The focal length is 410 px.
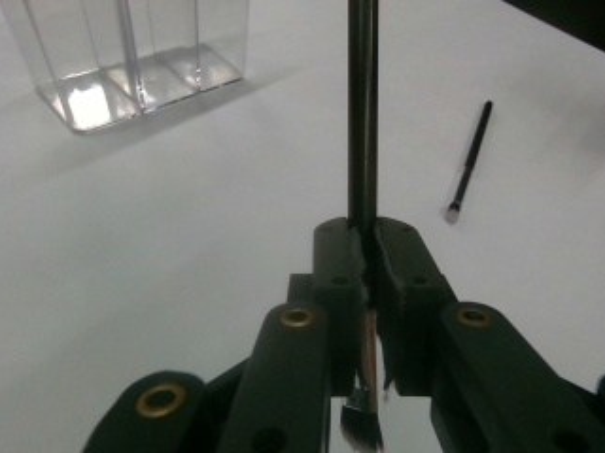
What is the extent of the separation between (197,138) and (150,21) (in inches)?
2.72

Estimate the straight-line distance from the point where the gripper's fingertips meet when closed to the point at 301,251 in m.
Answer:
0.11

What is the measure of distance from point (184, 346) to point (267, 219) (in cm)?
8.2

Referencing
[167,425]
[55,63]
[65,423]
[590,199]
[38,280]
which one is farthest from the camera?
[590,199]

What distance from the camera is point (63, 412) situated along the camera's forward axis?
0.16 metres

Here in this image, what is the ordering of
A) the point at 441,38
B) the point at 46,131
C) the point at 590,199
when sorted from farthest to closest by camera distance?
1. the point at 441,38
2. the point at 590,199
3. the point at 46,131

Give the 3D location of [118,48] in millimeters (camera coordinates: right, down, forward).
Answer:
(-100, -97, 227)

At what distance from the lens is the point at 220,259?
0.21 meters

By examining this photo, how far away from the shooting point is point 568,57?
1.416 feet

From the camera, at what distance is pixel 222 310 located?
0.639 feet

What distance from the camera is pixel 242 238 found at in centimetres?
22.2

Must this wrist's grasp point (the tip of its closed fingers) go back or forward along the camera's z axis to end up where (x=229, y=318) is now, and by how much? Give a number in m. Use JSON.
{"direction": "forward", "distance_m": 0.081}

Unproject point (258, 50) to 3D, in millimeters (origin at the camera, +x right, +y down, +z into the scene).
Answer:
(-36, -146, 340)

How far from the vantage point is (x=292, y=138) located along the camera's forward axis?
0.28m

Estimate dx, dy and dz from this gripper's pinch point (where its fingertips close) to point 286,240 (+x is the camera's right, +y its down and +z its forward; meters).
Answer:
(-0.024, 0.000, 0.113)

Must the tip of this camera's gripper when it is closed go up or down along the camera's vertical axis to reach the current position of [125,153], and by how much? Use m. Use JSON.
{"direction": "up", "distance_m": 0.050}

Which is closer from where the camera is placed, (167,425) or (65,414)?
(167,425)

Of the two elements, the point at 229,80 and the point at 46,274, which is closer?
the point at 46,274

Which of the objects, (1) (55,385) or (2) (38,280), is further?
(2) (38,280)

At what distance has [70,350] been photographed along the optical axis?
174mm

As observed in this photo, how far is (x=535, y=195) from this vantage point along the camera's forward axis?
0.28 m

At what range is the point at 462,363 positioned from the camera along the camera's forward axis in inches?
2.39

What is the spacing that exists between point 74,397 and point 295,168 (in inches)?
6.52

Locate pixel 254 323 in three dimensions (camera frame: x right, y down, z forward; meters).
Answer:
(-0.022, 0.046, 0.193)

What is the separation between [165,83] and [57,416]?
0.19 metres

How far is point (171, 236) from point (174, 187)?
0.03 meters

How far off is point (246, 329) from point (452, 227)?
0.14 m
